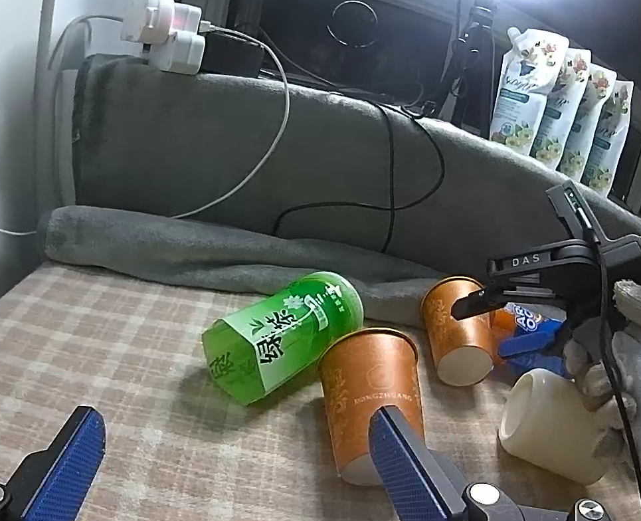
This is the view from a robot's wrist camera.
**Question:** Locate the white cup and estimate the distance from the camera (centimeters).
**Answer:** 554,436, 24.7cm

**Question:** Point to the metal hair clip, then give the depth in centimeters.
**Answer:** Not in view.

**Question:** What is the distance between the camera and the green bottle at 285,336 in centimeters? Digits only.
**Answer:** 25.7

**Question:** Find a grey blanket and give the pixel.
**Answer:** 219,253

